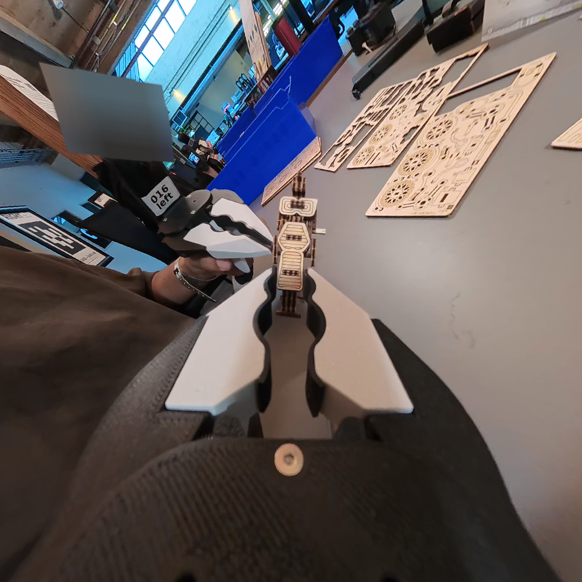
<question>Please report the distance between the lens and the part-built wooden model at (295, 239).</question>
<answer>15 centimeters.</answer>
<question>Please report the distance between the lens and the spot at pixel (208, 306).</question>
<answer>43 centimeters.</answer>
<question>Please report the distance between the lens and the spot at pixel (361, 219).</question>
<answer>27 centimeters.</answer>
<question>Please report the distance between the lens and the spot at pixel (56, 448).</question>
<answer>18 centimeters.</answer>
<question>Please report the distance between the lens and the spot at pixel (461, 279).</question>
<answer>16 centimeters.</answer>
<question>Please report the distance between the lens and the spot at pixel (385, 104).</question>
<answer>37 centimeters.</answer>
